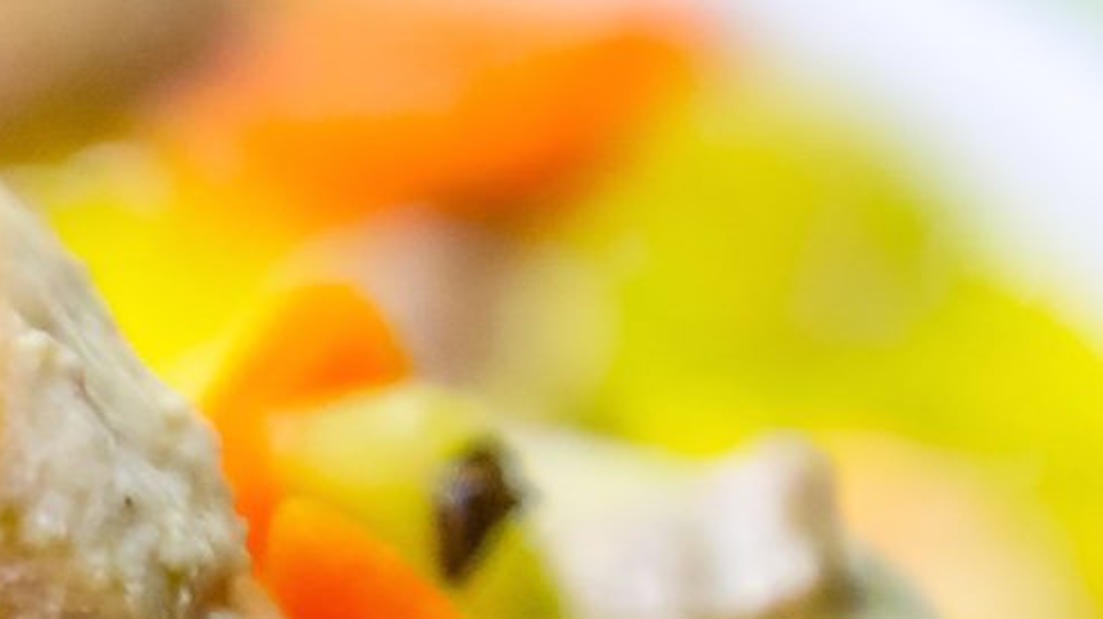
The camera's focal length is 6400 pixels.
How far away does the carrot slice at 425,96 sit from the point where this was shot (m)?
0.299 metres.
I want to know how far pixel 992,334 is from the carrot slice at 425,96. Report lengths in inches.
My estimate is 1.1 inches.
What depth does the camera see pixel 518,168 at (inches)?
Looks like 11.9 inches.
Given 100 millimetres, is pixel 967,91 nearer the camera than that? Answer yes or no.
No
